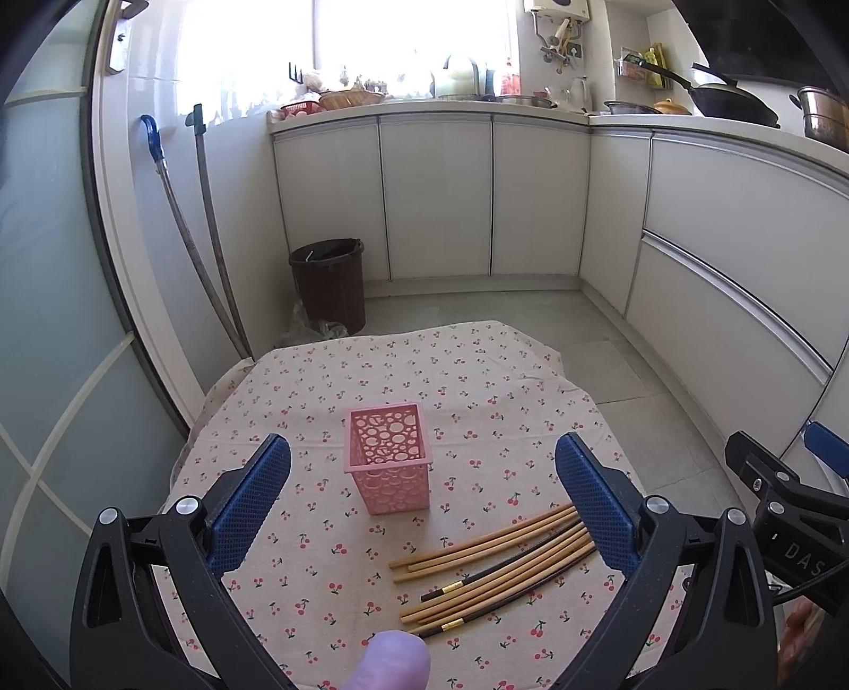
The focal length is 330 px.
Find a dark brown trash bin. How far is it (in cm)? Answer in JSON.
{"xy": [328, 267], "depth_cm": 94.5}
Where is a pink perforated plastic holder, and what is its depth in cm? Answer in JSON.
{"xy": [393, 477], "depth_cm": 27.7}
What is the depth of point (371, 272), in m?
1.263
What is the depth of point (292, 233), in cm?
114.4
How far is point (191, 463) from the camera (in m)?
0.360
